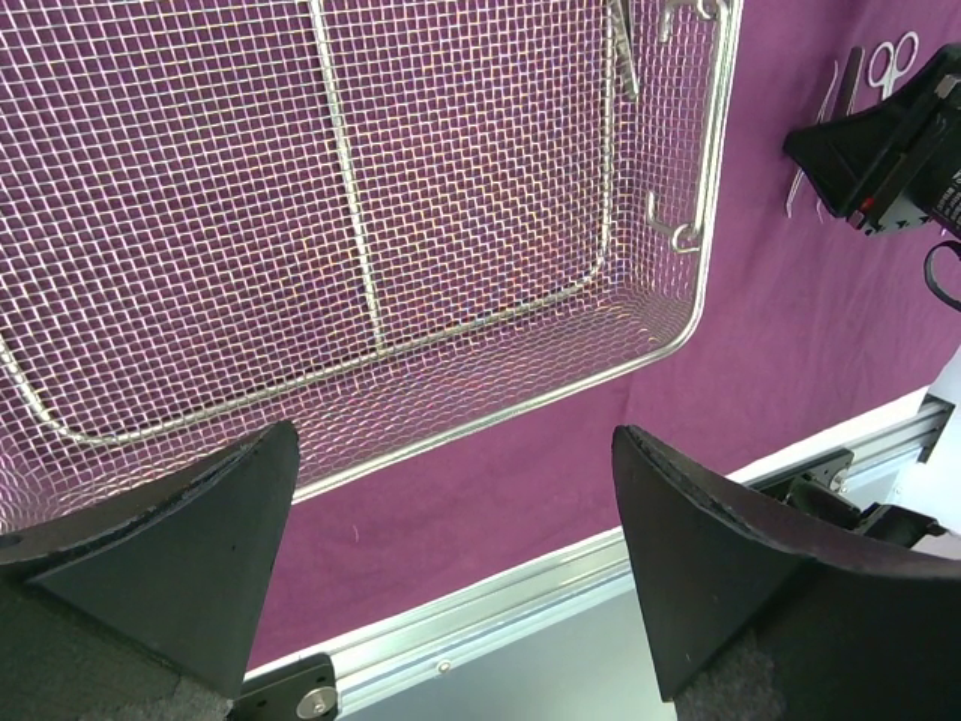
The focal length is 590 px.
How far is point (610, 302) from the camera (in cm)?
37.4
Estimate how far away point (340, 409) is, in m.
0.304
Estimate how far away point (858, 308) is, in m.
0.546
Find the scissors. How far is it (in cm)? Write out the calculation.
Location: (892, 71)
Edges: (872, 86), (912, 32)
Apparent size = sqrt((912 - 872)**2 + (86 - 32)**2) = 67 px
Actual size ~ 4.5 cm
Depth = focal length * actual size / apparent size = 590 * 4.5 / 67 = 39.6 cm
